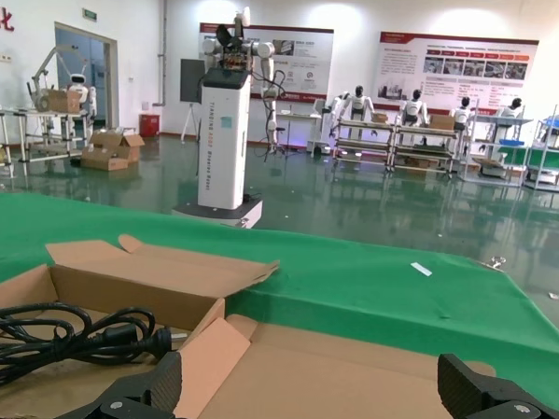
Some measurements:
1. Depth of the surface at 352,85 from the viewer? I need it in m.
6.225
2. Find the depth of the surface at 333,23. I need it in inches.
237.6
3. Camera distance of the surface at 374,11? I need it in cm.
591.7
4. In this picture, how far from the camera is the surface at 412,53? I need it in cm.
592.8
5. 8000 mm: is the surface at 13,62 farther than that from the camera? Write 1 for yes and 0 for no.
0
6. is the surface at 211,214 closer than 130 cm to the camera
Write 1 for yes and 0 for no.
0
